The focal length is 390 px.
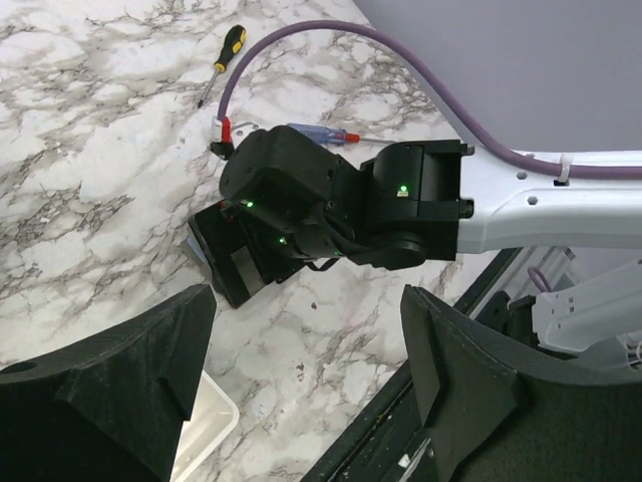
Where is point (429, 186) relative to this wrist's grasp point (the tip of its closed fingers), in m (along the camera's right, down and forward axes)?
(0.075, -0.057, 0.106)

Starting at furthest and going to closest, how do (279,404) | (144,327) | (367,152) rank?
(367,152) → (279,404) → (144,327)

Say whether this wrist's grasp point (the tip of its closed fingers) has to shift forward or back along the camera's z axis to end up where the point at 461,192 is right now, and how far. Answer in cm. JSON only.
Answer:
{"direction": "forward", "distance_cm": 9.9}

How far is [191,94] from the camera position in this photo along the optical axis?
0.542m

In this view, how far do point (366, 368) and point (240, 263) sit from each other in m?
0.238

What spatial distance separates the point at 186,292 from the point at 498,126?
0.728m

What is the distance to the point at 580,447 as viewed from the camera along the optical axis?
5.4 centimetres

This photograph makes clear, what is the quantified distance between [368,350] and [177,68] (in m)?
0.470

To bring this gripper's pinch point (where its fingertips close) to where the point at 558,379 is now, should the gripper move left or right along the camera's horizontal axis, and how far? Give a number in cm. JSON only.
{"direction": "right", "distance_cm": 4.5}

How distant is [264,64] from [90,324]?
17.50 inches

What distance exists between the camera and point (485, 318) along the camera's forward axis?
62.0 centimetres

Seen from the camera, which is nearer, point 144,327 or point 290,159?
point 144,327

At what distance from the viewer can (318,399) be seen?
47.6cm

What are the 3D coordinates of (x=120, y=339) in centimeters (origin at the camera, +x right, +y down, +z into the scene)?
(-4.7, 2.2, 9.0)

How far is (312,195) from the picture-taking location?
269 mm

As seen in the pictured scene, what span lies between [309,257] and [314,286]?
186 mm

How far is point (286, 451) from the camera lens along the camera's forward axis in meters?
0.443

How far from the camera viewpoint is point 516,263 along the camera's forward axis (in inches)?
27.27

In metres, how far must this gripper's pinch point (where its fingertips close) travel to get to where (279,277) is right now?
0.251

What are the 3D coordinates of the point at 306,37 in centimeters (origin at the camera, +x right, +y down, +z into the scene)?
(-3.1, -35.5, 66.7)

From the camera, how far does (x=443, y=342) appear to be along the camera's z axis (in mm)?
102

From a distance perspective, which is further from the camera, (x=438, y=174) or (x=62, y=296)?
(x=62, y=296)

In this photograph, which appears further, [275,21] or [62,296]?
[275,21]

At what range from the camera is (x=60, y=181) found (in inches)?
17.28

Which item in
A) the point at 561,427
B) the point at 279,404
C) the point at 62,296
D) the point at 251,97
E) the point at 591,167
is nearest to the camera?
the point at 561,427

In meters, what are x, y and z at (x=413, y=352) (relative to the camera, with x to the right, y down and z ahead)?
(0.031, 0.037, 0.135)

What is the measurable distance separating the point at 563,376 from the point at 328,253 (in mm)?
254
